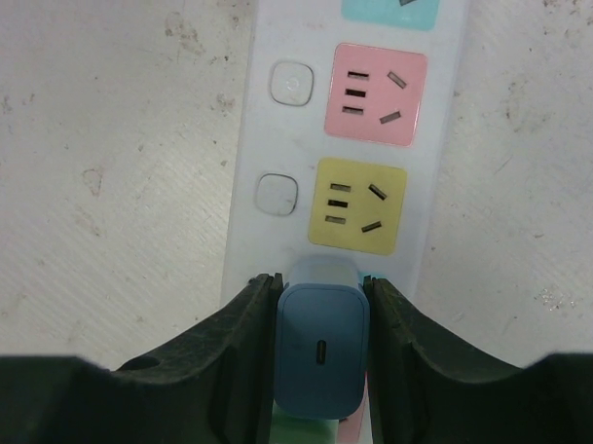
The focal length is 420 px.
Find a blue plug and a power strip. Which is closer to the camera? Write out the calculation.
Blue plug: at (322, 314), depth ~ 12.2 cm
Power strip: at (354, 58), depth ~ 15.2 cm
Depths: 12.2 < 15.2
Closer to the camera: blue plug
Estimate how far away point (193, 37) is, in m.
0.186
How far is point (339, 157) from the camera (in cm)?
16.0
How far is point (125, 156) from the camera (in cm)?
19.7
